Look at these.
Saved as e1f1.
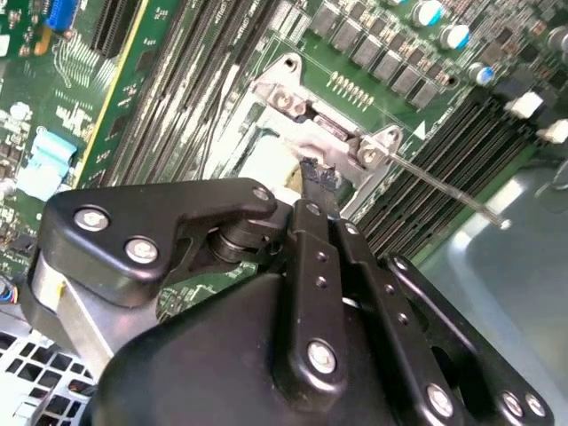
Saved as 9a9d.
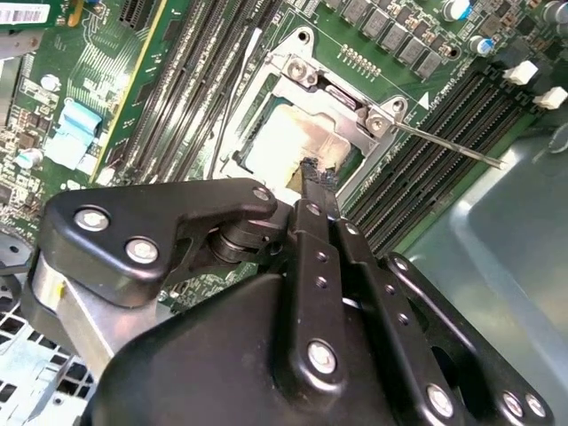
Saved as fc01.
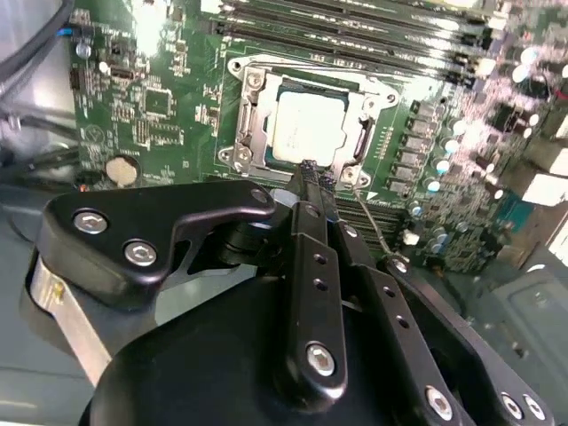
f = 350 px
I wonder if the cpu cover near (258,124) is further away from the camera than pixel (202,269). Yep.
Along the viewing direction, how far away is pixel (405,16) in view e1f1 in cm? 13.6 centimetres.
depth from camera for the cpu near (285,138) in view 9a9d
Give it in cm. 17.3 centimetres.
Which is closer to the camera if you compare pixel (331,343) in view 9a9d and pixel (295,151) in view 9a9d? Pixel (331,343) in view 9a9d.
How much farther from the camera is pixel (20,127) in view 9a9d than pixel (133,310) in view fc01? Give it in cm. 11.1 centimetres.
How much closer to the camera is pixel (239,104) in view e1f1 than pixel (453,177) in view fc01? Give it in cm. 8.2 centimetres.
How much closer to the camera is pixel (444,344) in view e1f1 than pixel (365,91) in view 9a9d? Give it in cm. 7.0 centimetres.
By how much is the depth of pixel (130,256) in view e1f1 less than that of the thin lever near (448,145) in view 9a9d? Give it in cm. 11.0 centimetres.
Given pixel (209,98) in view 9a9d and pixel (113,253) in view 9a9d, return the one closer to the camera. Pixel (113,253) in view 9a9d.
